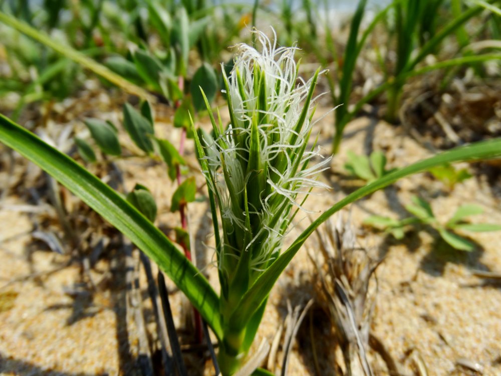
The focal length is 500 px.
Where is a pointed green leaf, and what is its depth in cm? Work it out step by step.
Pixel: (181, 38)
Endpoints: (180, 6), (182, 75)
Span in the image = sqrt((182 - 180)^2 + (75 - 6)^2) = 69 px
Actual span ≈ 2.6 cm
Distance from the camera = focal length * actual span / span in the image = 500 * 2.6 / 69 = 18.8 cm
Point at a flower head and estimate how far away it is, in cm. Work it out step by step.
Pixel: (261, 155)
Endpoints: (249, 277), (275, 37)
Span in the image = sqrt((275 - 249)^2 + (277 - 37)^2) = 241 px
Actual span ≈ 6.0 cm
Distance from the camera = focal length * actual span / span in the image = 500 * 6.0 / 241 = 12.4 cm
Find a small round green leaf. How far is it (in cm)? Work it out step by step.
Pixel: (138, 128)
Endpoints: (125, 104), (151, 152)
Span in the image = sqrt((151 - 125)^2 + (152 - 104)^2) = 55 px
Actual span ≈ 1.9 cm
Distance from the camera = focal length * actual span / span in the image = 500 * 1.9 / 55 = 17.3 cm
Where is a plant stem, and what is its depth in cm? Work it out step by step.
Pixel: (184, 208)
Endpoints: (180, 75), (200, 342)
Span in the image = sqrt((200 - 180)^2 + (342 - 75)^2) = 268 px
Actual span ≈ 9.0 cm
Distance from the camera = focal length * actual span / span in the image = 500 * 9.0 / 268 = 16.8 cm
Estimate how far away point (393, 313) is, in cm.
17.2
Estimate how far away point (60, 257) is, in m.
0.198
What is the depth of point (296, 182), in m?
0.127
